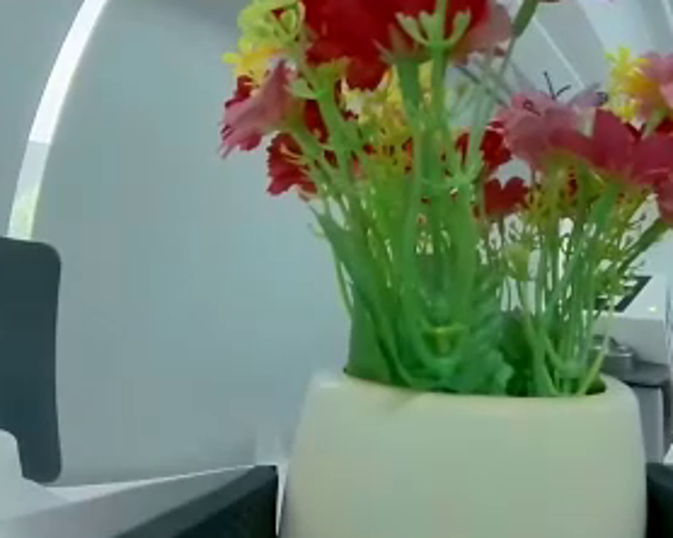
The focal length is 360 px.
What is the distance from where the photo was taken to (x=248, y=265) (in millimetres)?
812

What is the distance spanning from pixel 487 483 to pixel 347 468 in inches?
1.11

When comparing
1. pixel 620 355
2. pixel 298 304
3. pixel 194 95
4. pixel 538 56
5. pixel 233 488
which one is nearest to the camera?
pixel 233 488

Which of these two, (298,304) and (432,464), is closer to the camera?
(432,464)

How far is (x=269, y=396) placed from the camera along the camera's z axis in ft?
2.759

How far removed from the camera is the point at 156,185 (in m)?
0.714

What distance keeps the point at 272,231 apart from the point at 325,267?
15.4cm

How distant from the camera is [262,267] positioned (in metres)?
0.827

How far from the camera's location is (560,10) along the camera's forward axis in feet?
3.063

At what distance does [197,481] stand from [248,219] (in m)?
0.756

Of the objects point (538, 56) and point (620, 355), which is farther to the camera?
point (538, 56)

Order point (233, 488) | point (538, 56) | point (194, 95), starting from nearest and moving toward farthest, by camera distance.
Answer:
point (233, 488)
point (194, 95)
point (538, 56)

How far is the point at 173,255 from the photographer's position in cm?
73.7

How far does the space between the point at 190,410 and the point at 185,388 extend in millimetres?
48

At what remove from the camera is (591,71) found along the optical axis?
3.736ft

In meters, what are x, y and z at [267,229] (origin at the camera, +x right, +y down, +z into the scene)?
(-0.150, -0.086, 0.829)

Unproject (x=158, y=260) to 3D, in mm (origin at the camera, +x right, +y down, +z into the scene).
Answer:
(-342, -19, 726)

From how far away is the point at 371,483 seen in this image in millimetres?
65

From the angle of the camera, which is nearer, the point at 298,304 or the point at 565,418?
the point at 565,418

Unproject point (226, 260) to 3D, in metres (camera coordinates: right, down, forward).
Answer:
(-0.227, -0.018, 0.789)

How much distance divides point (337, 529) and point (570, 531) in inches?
1.86

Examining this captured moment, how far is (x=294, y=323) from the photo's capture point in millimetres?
869

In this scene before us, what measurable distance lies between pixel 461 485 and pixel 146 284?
0.763m
